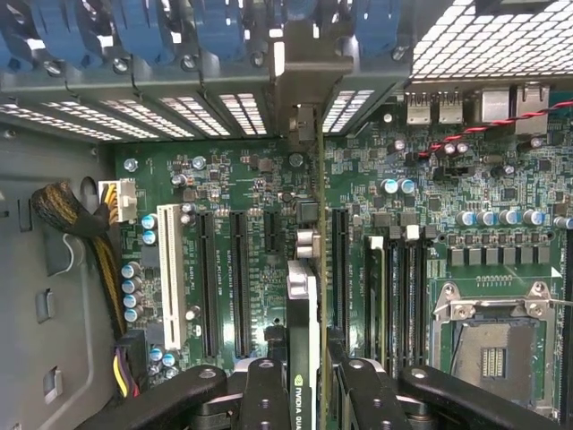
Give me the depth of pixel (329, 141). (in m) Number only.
0.212

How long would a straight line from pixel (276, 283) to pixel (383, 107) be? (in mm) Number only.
123

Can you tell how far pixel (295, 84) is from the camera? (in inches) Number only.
4.4

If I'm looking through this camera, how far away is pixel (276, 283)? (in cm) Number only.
21.9

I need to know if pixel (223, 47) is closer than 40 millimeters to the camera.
No

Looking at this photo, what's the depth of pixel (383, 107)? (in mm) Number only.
206

